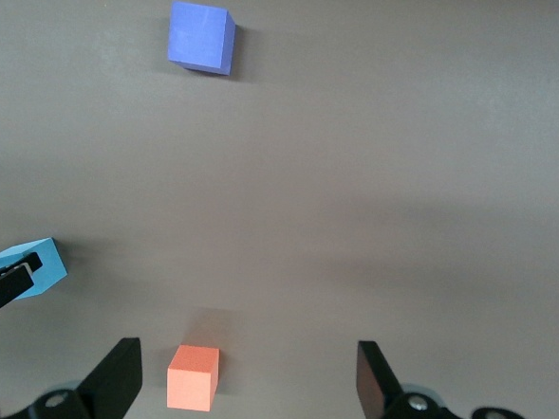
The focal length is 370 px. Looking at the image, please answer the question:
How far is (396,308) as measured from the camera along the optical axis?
522mm

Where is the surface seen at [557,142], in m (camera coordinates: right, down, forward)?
(0.352, -0.085, 0.464)

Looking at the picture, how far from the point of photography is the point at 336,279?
514mm

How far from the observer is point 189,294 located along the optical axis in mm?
525

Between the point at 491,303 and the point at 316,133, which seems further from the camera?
the point at 491,303

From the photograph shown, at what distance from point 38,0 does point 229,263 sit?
401 mm

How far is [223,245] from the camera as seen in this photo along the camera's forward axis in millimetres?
506

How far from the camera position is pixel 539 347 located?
531 mm

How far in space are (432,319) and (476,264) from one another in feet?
0.327

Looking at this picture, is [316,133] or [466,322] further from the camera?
[466,322]

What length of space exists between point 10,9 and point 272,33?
0.319m

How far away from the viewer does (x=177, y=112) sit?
18.35 inches

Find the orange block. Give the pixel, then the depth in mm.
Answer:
[194, 377], 495 mm

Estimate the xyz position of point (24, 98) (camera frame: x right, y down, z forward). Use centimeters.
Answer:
(-32.7, -14.3, 46.6)

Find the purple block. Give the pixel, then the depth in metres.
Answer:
(200,37), 0.387 metres

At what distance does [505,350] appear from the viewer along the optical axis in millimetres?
533

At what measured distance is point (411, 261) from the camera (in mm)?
505

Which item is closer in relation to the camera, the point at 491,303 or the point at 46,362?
the point at 491,303

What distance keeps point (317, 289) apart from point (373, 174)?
17.7 centimetres

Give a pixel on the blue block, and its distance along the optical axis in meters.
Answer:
(40,265), 0.460 meters
